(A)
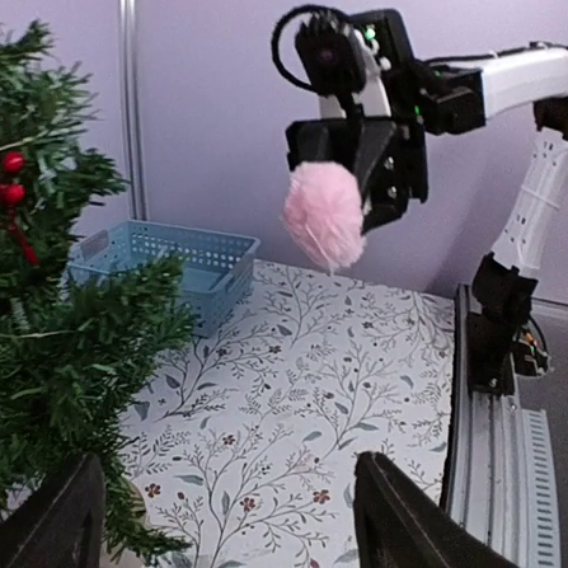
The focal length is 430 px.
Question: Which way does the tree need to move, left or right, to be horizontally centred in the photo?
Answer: right

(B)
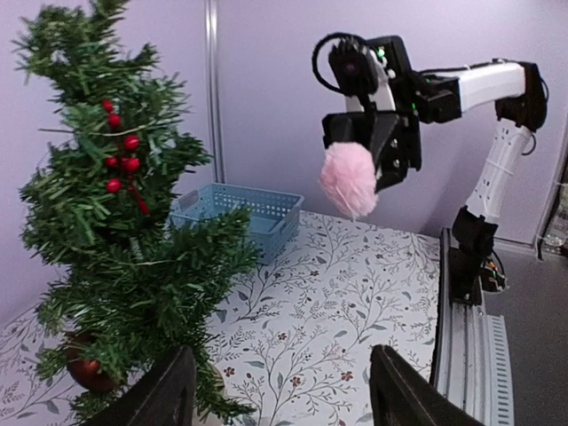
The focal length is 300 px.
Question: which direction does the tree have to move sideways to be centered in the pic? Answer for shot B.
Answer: right

